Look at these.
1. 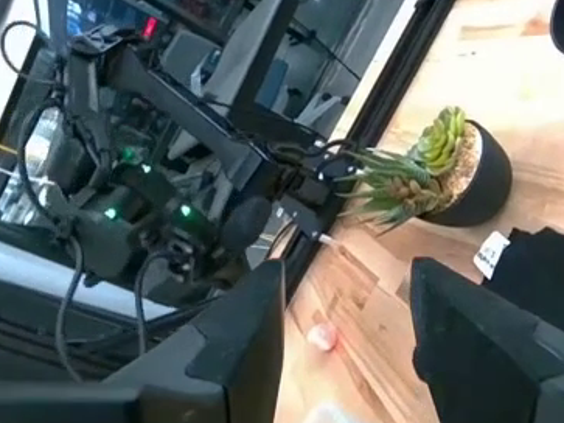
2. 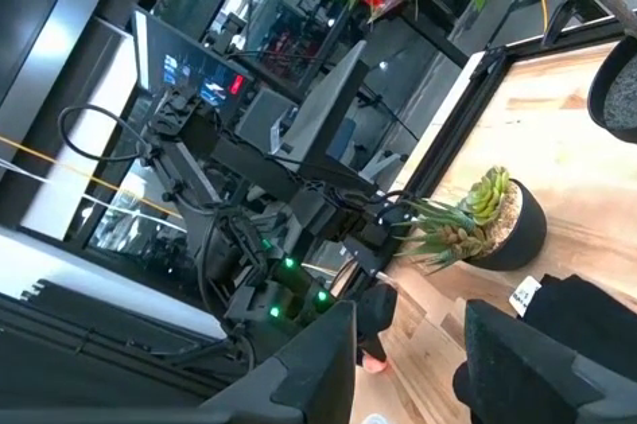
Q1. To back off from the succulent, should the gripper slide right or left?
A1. left

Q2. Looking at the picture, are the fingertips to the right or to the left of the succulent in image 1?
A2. left

